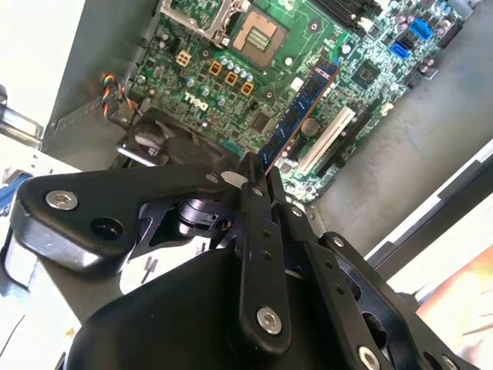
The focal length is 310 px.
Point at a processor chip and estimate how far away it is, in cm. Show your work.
Pixel: (260, 36)
Opposite edges: (241, 27), (277, 49)
Size in pixels = sqrt((277 - 241)^2 + (49 - 27)^2) = 42 px
Actual size: about 4.0 cm
Depth = focal length * actual size / size in pixels = 310 * 4.0 / 42 = 29.5 cm
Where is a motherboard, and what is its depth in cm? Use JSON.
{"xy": [290, 81], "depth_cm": 31.0}
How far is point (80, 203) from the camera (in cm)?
7.3
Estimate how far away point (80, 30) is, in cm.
16.1
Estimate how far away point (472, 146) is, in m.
0.23
